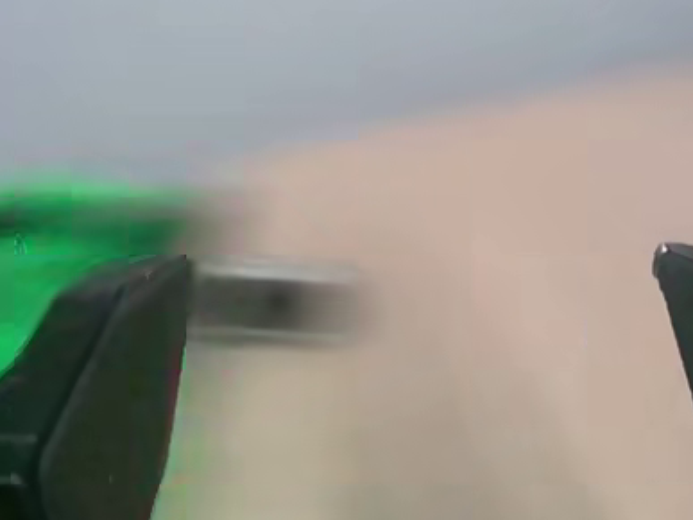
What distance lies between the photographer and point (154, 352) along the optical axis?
0.085 m

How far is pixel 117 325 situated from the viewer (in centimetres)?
7.2

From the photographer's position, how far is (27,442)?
0.060 metres

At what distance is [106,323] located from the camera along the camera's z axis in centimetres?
7.2

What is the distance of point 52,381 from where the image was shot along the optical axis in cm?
6.5

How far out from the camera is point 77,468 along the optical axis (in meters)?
0.064

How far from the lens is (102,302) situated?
75mm
